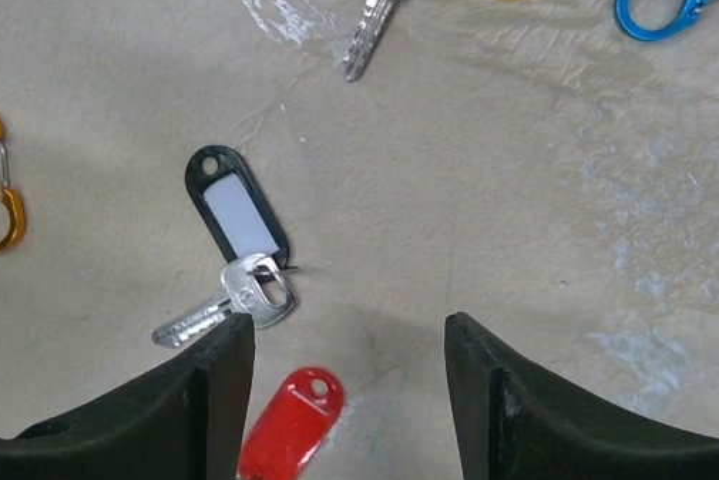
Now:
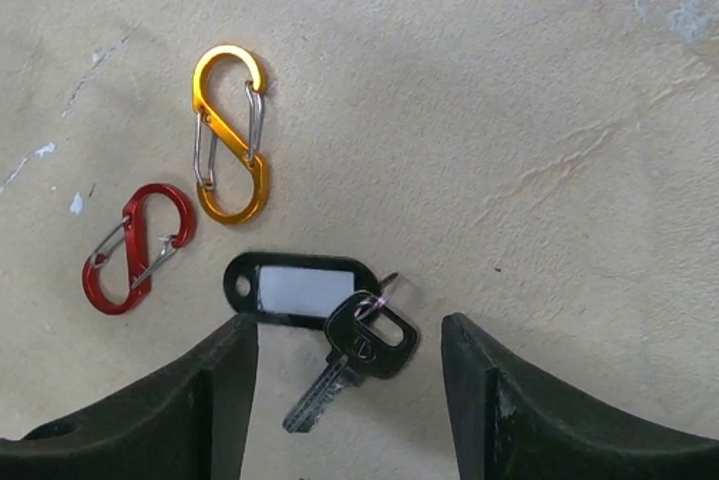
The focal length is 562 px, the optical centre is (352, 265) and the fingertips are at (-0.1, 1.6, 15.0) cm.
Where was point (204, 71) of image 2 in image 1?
out of view
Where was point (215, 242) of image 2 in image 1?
out of view
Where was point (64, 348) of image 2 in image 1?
out of view
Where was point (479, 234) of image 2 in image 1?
[194, 213]
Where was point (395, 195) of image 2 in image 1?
[125, 198]
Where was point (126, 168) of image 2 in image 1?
out of view
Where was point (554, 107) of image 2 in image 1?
[223, 106]
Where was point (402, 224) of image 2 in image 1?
[136, 219]
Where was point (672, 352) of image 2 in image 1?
[348, 267]
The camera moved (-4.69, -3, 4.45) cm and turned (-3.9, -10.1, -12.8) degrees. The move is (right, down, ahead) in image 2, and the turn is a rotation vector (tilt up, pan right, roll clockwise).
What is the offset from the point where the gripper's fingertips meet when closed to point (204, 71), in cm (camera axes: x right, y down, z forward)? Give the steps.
Same point in image 1: out of view, so can't triangulate
Estimated depth ≈ 16.2 cm
Right of the camera = (x − centre x) × depth / focal length = (204 − 352) × 16.2 / 562 = -4.3 cm
Down from the camera = (y − centre y) × depth / focal length = (71 − 265) × 16.2 / 562 = -5.6 cm
Offset = (right, down, depth) − fingertips = (-4.3, -5.6, 16.2) − (-0.1, 1.6, 15.0) = (-4.2, -7.2, 1.2) cm
Between the fingers? no
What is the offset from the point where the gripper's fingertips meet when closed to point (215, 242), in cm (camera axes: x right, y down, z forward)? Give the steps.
Same point in image 1: out of view, so can't triangulate
Estimated depth ≈ 17.3 cm
Right of the camera = (x − centre x) × depth / focal length = (215 − 352) × 17.3 / 562 = -4.2 cm
Down from the camera = (y − centre y) × depth / focal length = (242 − 265) × 17.3 / 562 = -0.7 cm
Offset = (right, down, depth) − fingertips = (-4.2, -0.7, 17.3) − (-0.1, 1.6, 15.0) = (-4.1, -2.3, 2.3) cm
Between the fingers? no
